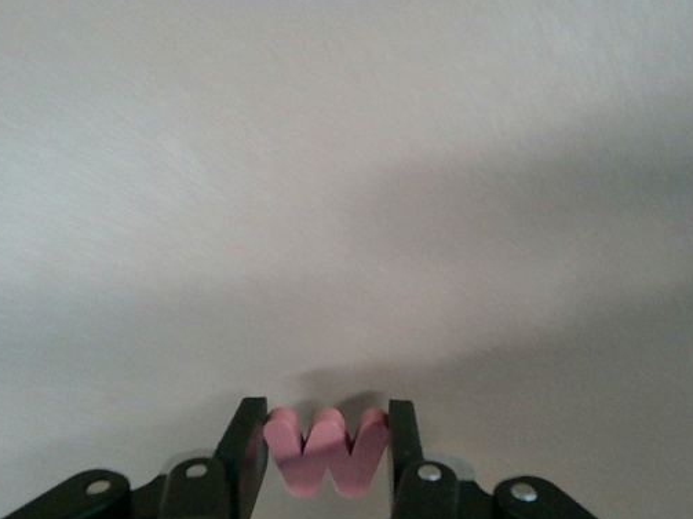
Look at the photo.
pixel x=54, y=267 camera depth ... 17.9 centimetres
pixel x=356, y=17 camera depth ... 16.1 centimetres
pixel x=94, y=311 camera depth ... 18.0 centimetres
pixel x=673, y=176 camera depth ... 16.3 centimetres
